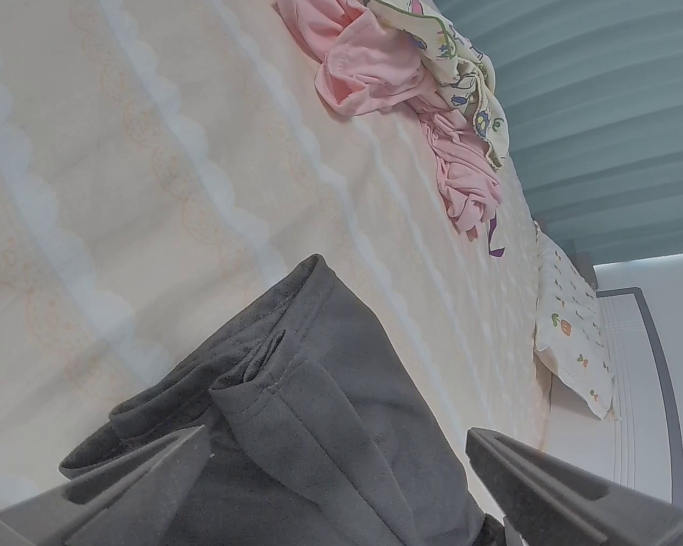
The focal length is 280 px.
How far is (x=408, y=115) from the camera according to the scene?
320 millimetres

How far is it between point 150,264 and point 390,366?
152 mm

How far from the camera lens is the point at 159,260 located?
108 mm

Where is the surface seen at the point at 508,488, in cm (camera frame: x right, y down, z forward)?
(4.8, 5.9, 5.8)

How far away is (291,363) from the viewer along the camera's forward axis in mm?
123

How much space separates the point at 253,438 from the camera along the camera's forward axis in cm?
10.3

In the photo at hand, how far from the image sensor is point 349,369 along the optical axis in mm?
153

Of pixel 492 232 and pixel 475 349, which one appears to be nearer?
pixel 475 349

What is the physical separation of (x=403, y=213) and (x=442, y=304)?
10.4 cm

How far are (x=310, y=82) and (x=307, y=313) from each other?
7.08 inches

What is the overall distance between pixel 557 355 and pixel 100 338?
88.2 cm

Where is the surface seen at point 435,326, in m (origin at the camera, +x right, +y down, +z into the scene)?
(0.094, 0.052, 0.269)

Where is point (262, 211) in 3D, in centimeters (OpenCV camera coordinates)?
(-4.4, -3.5, 15.2)

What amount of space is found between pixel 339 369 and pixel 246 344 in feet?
0.18

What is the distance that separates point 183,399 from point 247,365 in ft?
0.10

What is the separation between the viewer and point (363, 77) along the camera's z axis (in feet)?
0.71

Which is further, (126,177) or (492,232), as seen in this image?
(492,232)

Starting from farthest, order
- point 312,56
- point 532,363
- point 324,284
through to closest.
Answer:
1. point 532,363
2. point 312,56
3. point 324,284

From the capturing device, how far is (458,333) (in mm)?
306

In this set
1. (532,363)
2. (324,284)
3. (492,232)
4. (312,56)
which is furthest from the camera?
(532,363)

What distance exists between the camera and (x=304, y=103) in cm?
18.9

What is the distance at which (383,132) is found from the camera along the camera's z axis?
0.26 meters

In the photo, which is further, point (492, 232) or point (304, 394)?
point (492, 232)
